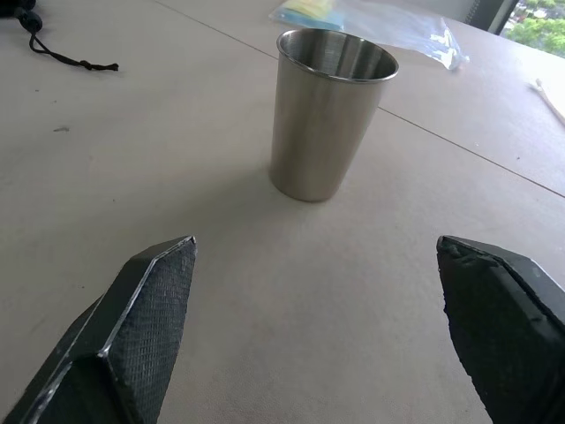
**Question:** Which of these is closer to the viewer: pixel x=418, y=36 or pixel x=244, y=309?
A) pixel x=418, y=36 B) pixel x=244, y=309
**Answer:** B)

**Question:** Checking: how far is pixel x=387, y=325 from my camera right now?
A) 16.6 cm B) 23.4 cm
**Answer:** A)

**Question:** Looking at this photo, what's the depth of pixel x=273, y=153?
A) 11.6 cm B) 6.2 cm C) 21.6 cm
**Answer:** C)

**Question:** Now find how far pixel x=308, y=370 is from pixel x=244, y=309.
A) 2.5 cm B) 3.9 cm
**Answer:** B)

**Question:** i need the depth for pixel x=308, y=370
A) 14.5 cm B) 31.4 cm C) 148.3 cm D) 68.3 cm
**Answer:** A)

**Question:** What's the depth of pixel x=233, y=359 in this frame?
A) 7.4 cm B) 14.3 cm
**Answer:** B)

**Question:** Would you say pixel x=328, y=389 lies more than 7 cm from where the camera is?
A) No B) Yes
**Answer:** B)

